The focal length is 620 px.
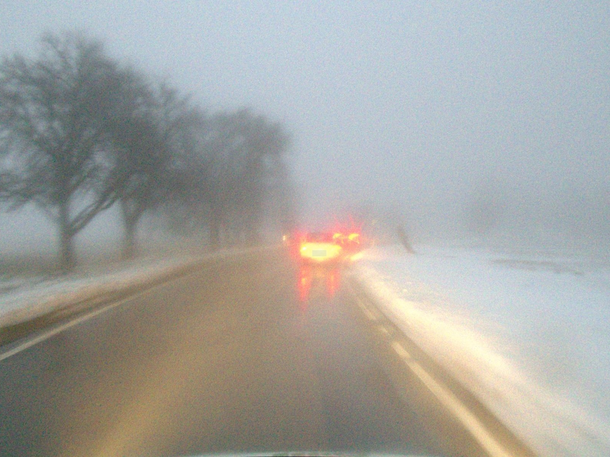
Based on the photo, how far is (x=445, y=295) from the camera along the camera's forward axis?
14.8m

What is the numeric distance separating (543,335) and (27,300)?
9181 millimetres

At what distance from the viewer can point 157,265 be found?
22.2 meters

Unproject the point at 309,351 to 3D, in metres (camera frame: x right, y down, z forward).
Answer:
(0.05, 1.46, 7.66)

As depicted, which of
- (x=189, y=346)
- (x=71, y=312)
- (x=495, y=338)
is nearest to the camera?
(x=189, y=346)

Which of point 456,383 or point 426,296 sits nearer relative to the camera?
point 456,383

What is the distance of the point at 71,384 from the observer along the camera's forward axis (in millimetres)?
5963

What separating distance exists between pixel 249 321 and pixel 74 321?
2.70m

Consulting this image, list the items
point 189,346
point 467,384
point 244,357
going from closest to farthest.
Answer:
point 467,384
point 244,357
point 189,346

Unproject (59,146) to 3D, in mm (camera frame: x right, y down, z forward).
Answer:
(-8986, -2864, 22286)

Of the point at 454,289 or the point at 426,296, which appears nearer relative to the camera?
the point at 426,296

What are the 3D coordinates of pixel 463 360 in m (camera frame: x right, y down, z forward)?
(1.92, 1.52, 7.51)

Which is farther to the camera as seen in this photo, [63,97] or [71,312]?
[63,97]

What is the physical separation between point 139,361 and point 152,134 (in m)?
17.4

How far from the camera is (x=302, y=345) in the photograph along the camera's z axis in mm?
7951

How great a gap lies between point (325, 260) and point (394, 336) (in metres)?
17.3

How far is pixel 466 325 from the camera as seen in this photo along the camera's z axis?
9134 millimetres

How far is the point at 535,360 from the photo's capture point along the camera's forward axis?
697cm

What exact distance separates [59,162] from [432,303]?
646 inches

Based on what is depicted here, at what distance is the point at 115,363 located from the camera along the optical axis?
22.0 ft

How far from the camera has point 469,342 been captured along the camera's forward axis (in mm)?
8178

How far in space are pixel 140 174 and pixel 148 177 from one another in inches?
11.4

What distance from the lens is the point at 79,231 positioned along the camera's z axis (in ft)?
76.9
